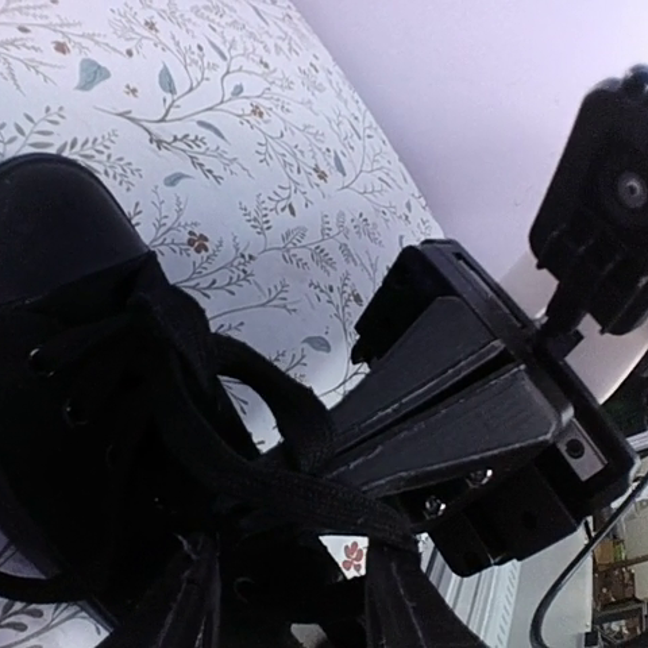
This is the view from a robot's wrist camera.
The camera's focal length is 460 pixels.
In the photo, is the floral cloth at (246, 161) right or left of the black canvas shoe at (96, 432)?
right
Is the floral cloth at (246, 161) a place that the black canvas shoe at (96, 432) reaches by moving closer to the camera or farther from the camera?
farther
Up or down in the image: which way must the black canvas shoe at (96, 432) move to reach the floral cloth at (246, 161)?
up
